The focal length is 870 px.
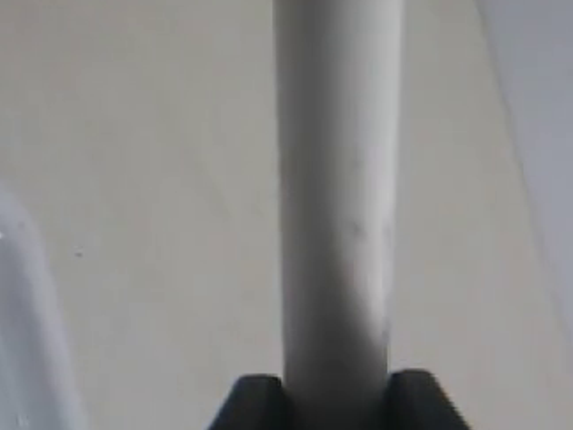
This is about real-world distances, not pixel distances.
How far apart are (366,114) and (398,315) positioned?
0.294 m

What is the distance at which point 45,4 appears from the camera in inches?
8.99

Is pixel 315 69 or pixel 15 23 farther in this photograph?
pixel 15 23

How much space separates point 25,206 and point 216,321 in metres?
0.082

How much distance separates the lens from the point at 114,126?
24.8cm

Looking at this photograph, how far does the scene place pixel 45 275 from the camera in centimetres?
23.0

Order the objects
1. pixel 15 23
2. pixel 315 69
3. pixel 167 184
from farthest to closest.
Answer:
pixel 167 184 > pixel 15 23 > pixel 315 69

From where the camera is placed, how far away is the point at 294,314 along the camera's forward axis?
9.9cm

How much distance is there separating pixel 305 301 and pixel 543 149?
1.192ft

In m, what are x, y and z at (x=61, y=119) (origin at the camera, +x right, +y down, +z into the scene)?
(-0.059, -0.025, 0.233)

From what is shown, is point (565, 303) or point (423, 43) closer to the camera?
point (423, 43)

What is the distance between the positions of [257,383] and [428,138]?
11.51 inches

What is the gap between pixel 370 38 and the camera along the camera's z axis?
0.085m

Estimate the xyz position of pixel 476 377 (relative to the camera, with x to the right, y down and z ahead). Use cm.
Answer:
(9.6, 8.2, 43.8)

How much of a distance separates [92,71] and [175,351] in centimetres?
8.8

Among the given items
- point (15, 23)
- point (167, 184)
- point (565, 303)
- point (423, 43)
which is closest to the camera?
point (15, 23)

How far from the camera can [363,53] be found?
8.6 cm

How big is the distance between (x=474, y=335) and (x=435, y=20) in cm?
15.7

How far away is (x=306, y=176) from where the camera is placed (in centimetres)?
9.1

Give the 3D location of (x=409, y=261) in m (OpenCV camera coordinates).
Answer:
(0.054, 0.020, 0.381)

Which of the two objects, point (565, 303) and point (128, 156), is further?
point (565, 303)

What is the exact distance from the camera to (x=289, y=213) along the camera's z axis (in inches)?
3.73

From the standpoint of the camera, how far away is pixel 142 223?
258 millimetres
